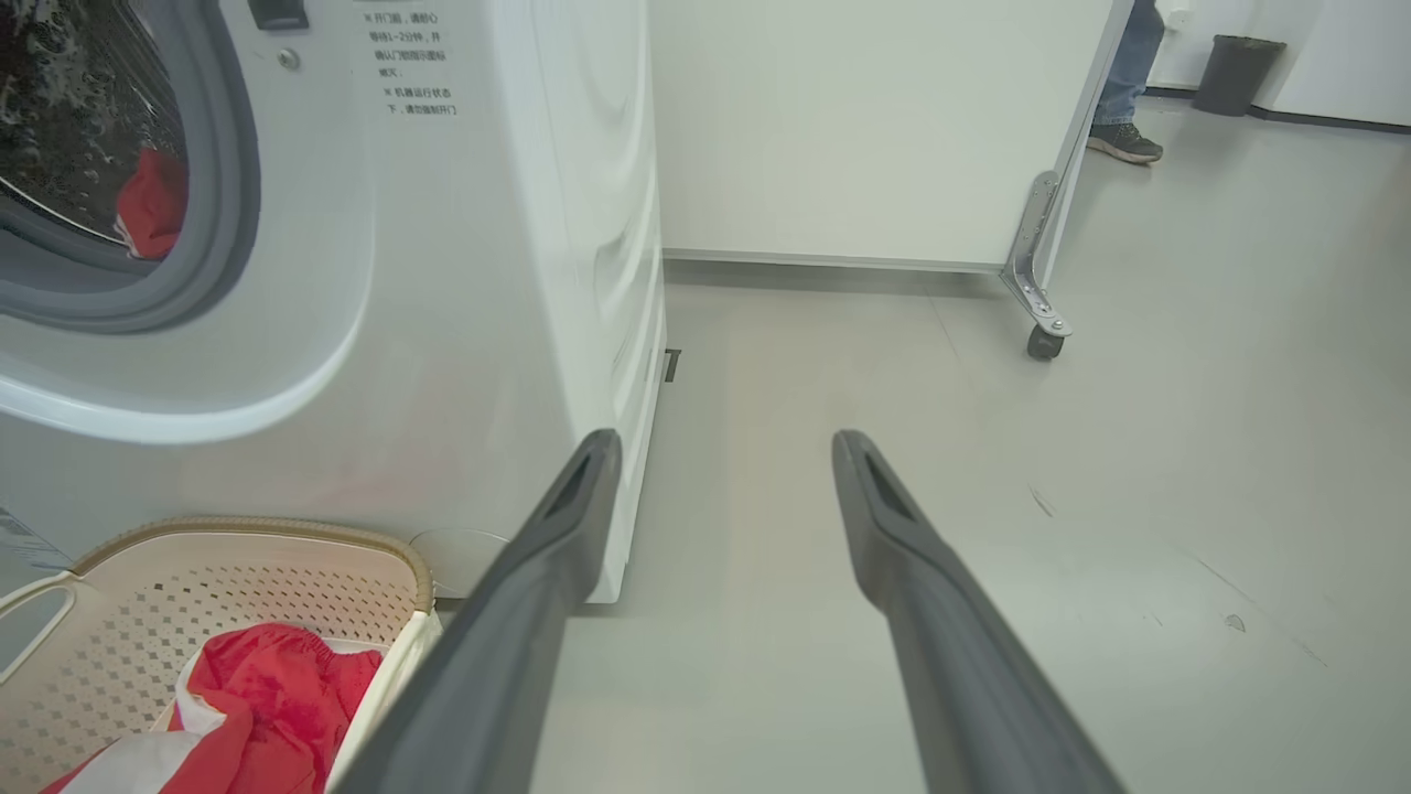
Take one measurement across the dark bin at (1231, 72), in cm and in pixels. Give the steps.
Physical size ~ 22.4 cm
Edges: (1207, 64), (1262, 83)
Size in the image = sqrt((1262 - 1207)**2 + (83 - 64)**2) = 58 px
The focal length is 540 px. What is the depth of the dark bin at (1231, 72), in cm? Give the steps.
Distance = focal length * physical size / size in the image = 540 * 22.4 / 58 = 208.6 cm
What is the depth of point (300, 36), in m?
0.210
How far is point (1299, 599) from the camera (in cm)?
47.0
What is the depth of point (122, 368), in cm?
32.1
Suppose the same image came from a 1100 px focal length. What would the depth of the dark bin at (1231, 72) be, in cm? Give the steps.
Distance = focal length * physical size / size in the image = 1100 * 22.4 / 58 = 424.8 cm
